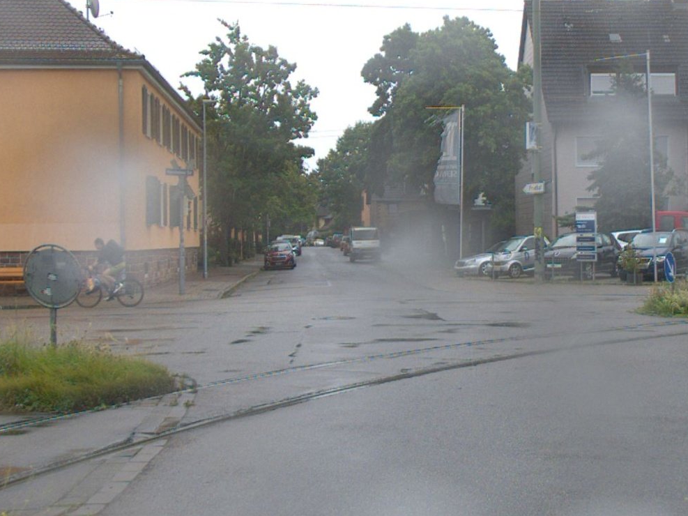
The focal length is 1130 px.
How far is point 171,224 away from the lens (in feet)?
139

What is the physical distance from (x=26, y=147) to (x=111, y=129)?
2.60 meters

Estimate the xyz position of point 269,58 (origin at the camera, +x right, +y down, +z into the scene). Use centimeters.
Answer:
(-379, -966, 5753)

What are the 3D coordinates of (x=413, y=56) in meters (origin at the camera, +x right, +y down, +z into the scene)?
(3.33, -9.17, 53.59)

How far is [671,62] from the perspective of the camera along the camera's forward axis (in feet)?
187

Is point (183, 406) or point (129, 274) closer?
point (183, 406)

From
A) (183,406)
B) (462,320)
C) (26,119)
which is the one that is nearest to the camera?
(183,406)

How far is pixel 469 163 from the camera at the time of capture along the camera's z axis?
52284 millimetres

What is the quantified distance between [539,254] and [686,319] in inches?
648

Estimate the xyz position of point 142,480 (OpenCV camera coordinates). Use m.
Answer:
(-1.30, 1.37, 7.39)

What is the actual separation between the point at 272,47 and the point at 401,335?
4242 cm

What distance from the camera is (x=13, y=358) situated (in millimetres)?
11230

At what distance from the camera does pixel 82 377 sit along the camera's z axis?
11195 mm

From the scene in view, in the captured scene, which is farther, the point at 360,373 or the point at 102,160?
the point at 102,160

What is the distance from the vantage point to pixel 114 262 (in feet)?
95.4

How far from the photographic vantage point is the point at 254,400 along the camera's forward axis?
10946 mm

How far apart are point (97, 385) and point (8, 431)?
1.69m

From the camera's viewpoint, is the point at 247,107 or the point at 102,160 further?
the point at 247,107

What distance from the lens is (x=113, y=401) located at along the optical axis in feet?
35.9

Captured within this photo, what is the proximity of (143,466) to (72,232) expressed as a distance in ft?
90.6

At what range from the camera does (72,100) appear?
34.5 m

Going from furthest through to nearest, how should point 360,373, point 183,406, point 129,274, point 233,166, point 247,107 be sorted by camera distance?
point 247,107 → point 233,166 → point 129,274 → point 360,373 → point 183,406

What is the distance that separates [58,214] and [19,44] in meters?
5.18
